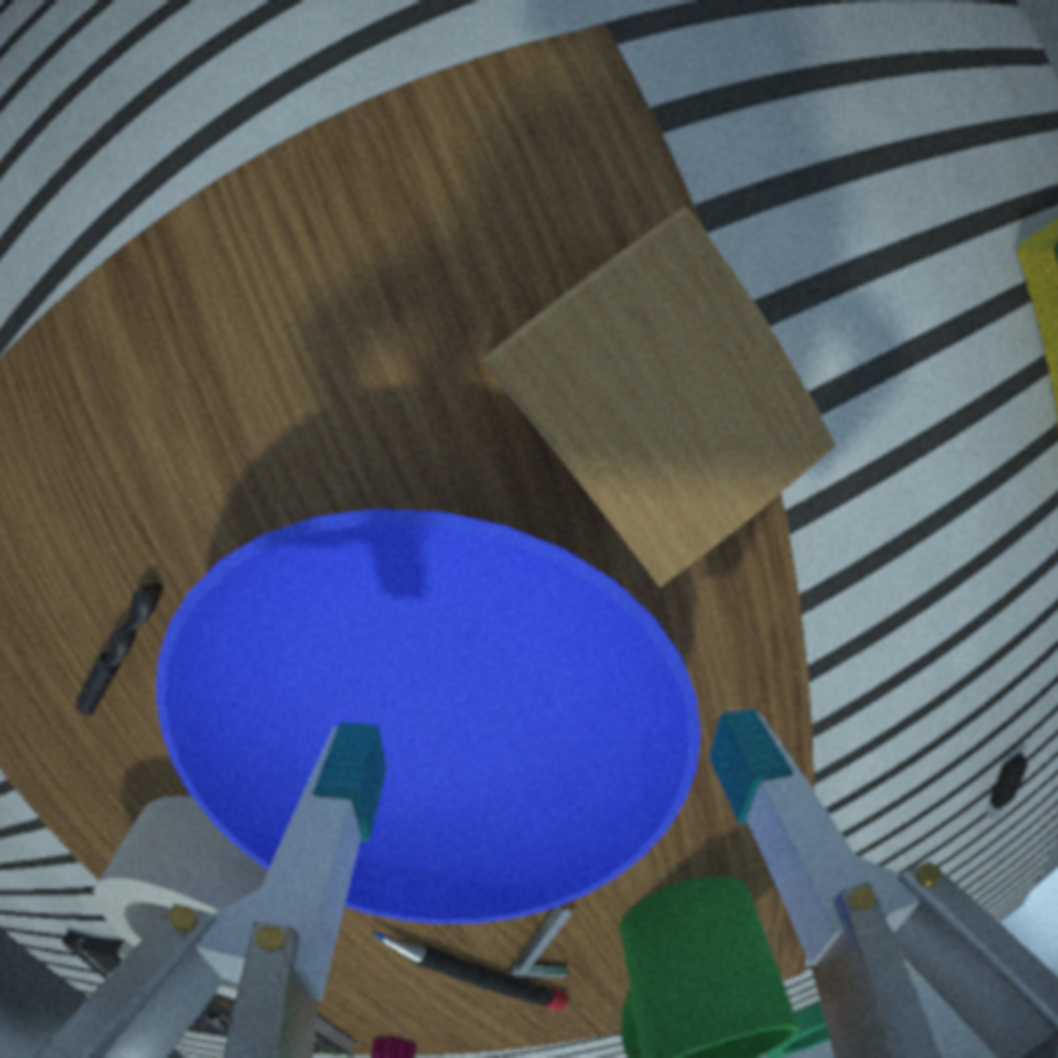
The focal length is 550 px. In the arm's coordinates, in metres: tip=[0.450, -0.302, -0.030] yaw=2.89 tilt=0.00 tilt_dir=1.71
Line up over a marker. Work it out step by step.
Marker: at (477, 973)
Going straight down, the gripper lands at: (539, 648)
Gap right in the image ≈ -0.027 m
Gap up in the image ≈ -0.202 m
Image right, in the arm's axes = (cos(yaw), sin(yaw)) = (cos(2.89), sin(2.89)) = (-0.969, 0.249)
Image up, in the arm's axes = (-sin(yaw), cos(yaw)) = (-0.249, -0.969)
Move = gap right × image right + gap up × image up = -0.027 × (-0.969, 0.249) + (-0.202) × (-0.249, -0.969) = (0.076, 0.189) m
New position = tip + move = (0.450, -0.302) + (0.076, 0.189) = (0.526, -0.113) m
Length of the move = √(0.076² + 0.189²) = 0.204 m
Already lined up (within 0.02 m)? 0.204 ≥ 0.02, so no
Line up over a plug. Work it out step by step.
Plug: at (1006, 785)
Going straight down, the gripper lands at: (539, 648)
Gap right in the image ≈ 0.268 m
Gap up in the image ≈ -0.118 m
Image right, in the arm's axes = (cos(yaw), sin(yaw)) = (cos(2.89), sin(2.89)) = (-0.969, 0.249)
Image up, in the arm's axes = (-sin(yaw), cos(yaw)) = (-0.249, -0.969)
Move = gap right × image right + gap up × image up = 0.268 × (-0.969, 0.249) + (-0.118) × (-0.249, -0.969) = (-0.230, 0.181) m
New position = tip + move = (0.450, -0.302) + (-0.230, 0.181) = (0.220, -0.121) m
Length of the move = √((-0.230)² + 0.181²) = 0.293 m
Already lined up (within 0.02 m)? 0.293 ≥ 0.02, so no
